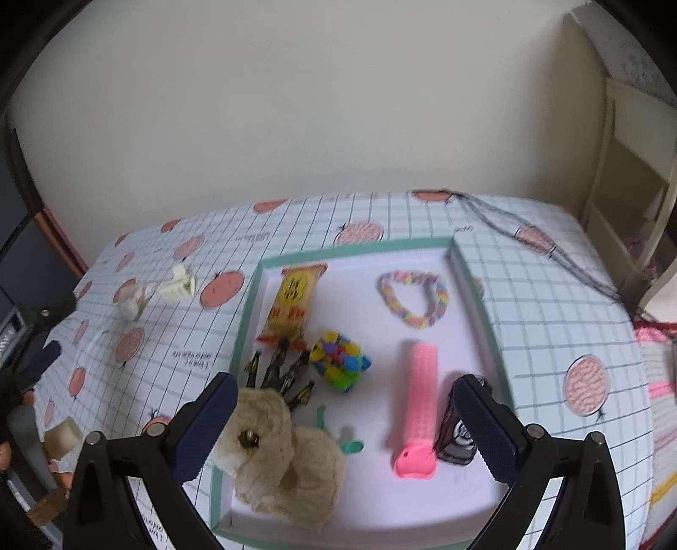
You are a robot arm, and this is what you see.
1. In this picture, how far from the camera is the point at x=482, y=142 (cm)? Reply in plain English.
It's 33.9 cm away.
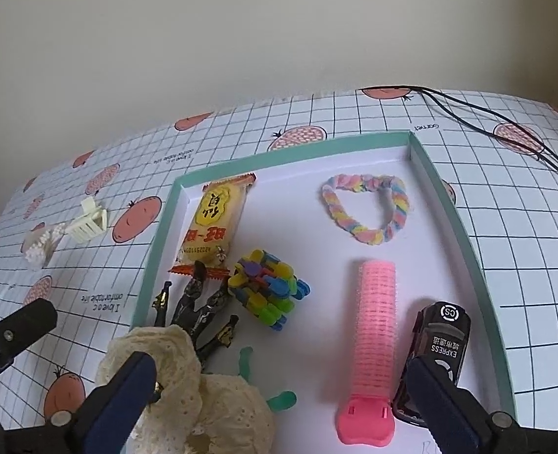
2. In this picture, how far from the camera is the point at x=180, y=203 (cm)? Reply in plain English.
It's 28.6 cm away.
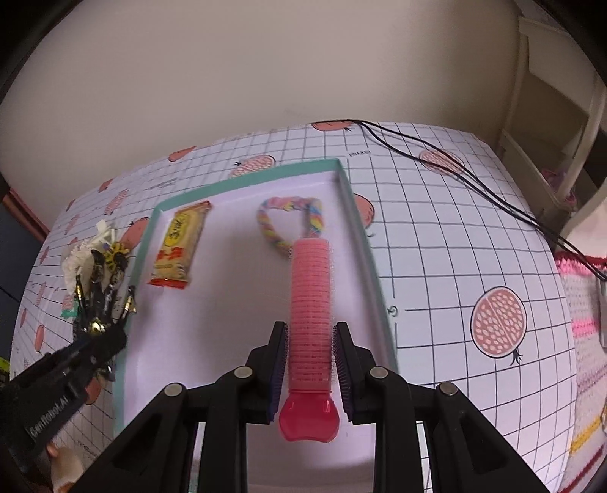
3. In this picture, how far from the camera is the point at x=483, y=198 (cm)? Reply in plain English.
It's 21.2 cm away.
